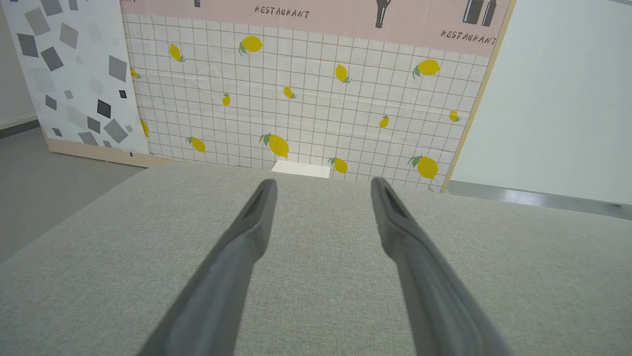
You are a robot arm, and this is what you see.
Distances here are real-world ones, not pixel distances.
Distance (the spot at column 533, row 189, the spot at column 269, row 109):
1.25 m
Distance (the spot at column 540, row 186, the spot at column 87, row 112):
2.03 m
Distance (the spot at column 473, row 221, the spot at column 455, row 69):
0.60 m
camera-to-spot at column 87, row 112 distance:
0.97 m
